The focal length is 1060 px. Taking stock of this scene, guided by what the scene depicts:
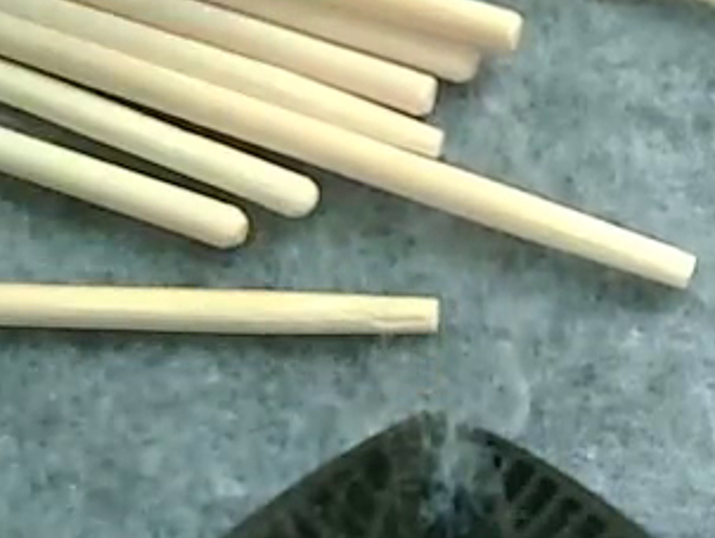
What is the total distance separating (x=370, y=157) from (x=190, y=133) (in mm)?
26

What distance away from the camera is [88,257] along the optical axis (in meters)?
0.15

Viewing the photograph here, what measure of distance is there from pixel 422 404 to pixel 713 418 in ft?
0.12

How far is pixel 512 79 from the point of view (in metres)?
0.14

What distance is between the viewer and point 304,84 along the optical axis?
0.470 feet

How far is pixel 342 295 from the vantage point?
141 millimetres

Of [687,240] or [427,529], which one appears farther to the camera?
[687,240]

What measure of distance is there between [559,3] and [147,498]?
85 mm

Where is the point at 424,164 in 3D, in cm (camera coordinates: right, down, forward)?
(0.9, -1.3, 13.8)

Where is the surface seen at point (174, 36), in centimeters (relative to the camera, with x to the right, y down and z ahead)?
(-2.4, -3.1, 14.8)

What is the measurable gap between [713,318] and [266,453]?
61 mm

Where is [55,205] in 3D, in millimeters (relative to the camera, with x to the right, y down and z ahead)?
(-41, -9, 154)

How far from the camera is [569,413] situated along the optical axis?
135mm

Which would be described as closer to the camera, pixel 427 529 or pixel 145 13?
pixel 427 529

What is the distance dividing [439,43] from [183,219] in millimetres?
40

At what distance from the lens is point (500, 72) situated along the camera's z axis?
0.470ft

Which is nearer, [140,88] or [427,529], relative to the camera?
[427,529]

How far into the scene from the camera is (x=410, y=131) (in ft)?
0.46

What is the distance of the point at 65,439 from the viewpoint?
14.8 cm

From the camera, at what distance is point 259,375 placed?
0.474ft

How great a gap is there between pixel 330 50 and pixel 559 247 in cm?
4.0
